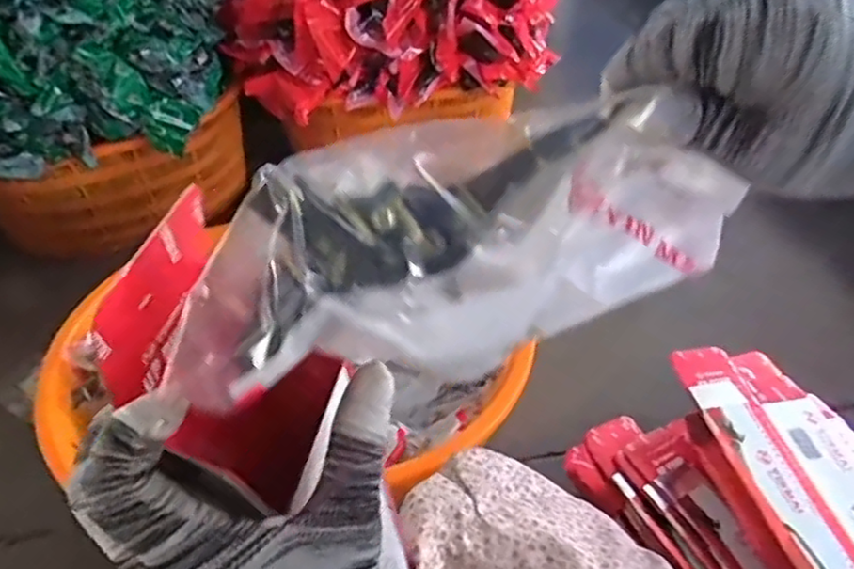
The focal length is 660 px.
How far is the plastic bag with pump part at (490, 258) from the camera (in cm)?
23.4
